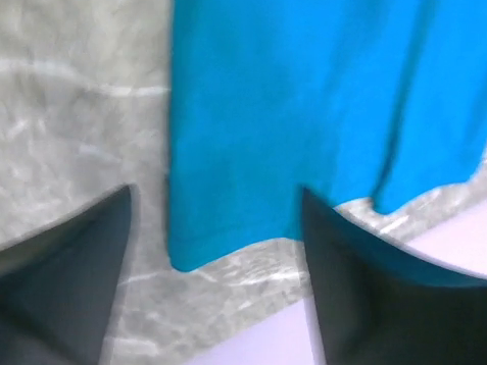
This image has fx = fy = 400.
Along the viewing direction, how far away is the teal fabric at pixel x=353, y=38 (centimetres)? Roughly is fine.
Approximately 20 centimetres.
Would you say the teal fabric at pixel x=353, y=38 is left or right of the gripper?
It's right for the teal fabric at pixel x=353, y=38.
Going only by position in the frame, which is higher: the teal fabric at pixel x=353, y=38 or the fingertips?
The teal fabric at pixel x=353, y=38 is higher in the frame.
